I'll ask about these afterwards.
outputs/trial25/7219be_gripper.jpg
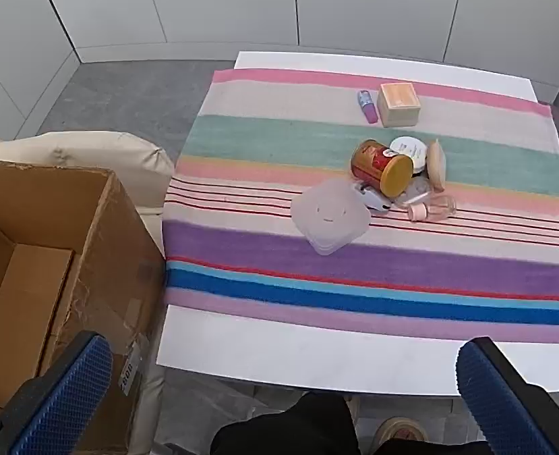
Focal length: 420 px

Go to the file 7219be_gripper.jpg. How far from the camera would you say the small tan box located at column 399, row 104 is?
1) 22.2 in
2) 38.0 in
1
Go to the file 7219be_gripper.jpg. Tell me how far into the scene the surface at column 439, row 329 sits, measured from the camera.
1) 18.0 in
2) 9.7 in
1
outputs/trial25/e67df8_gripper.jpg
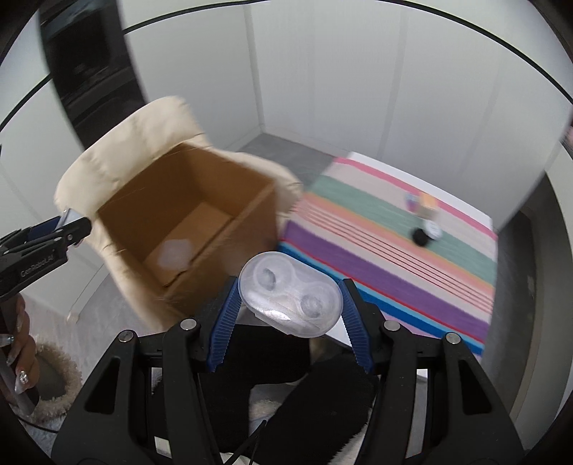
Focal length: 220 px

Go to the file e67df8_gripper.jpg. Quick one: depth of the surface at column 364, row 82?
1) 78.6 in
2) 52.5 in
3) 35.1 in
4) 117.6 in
3
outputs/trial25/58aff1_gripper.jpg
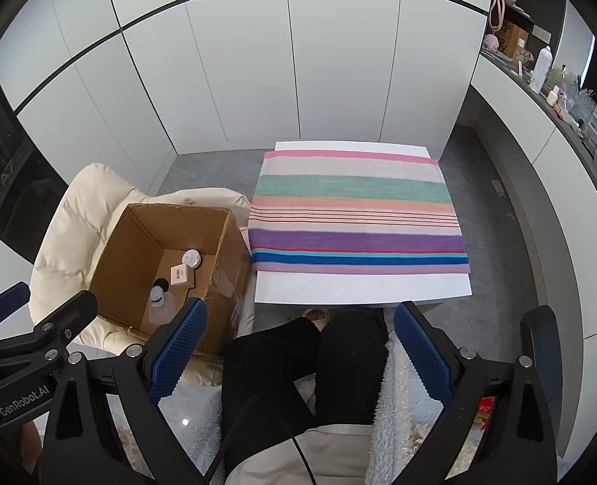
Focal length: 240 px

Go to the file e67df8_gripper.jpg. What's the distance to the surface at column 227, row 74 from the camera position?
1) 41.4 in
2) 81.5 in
1
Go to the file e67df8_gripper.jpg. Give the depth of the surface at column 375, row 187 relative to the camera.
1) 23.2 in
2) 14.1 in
1
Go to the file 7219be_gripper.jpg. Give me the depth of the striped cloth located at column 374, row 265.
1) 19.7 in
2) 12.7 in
1
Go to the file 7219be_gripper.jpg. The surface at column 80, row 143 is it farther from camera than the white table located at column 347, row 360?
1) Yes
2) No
1
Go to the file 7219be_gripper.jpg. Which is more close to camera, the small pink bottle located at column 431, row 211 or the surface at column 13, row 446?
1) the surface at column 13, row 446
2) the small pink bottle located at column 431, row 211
1
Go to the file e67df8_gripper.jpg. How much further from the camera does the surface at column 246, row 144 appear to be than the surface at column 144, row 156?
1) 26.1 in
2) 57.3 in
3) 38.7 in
3
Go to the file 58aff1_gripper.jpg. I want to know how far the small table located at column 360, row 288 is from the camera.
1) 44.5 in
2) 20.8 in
2
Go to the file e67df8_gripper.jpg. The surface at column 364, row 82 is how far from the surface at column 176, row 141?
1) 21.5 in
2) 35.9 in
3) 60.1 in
2
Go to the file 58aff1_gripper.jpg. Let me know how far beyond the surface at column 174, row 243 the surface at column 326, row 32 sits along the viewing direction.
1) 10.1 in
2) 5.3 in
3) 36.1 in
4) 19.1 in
2
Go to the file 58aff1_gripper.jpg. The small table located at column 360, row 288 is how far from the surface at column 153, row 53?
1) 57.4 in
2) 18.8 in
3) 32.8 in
1
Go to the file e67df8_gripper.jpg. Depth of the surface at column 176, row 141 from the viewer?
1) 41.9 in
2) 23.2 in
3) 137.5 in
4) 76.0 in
2
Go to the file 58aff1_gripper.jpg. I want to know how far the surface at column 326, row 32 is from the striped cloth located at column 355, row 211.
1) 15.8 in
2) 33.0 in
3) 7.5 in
2
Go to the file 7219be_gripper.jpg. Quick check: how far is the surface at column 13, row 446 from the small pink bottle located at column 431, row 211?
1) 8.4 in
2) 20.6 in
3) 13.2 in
2
